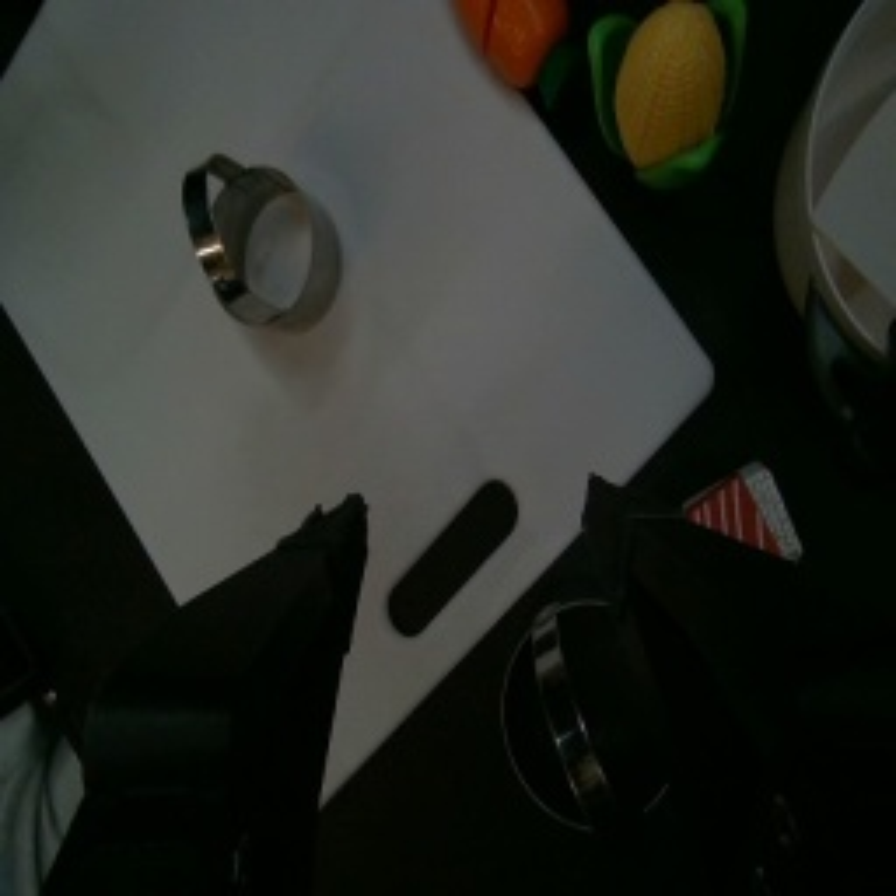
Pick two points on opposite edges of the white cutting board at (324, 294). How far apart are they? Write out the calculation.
Real size ≈ 28.9 cm
Edge pixels: (102, 465), (540, 128)
Apparent size = √((540 − 102)² + (465 − 128)²) = 553 px
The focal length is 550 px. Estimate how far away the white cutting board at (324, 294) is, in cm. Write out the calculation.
Distance from the camera = focal length × real size / apparent size = 550 × 28.9 / 553 = 28.7 cm
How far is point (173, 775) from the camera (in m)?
0.070
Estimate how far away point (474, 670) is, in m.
0.281
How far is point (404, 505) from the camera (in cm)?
28.7
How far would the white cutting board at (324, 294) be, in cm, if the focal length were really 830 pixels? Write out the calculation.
Distance from the camera = focal length × real size / apparent size = 830 × 28.9 / 553 = 43.4 cm
